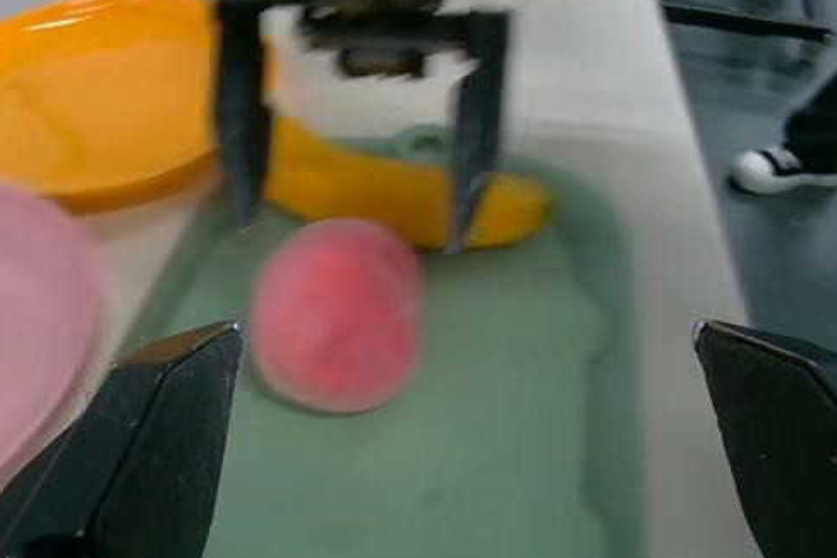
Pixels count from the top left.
1. Tell me how wide the peach at (333, 320) is.
[A] 3.7 cm
[B] 9.2 cm
[C] 14.7 cm
[D] 5.8 cm
D
2. What's the depth to the peach at (333, 320)?
[A] 15.0 cm
[B] 22.6 cm
[C] 9.9 cm
[D] 34.1 cm
B
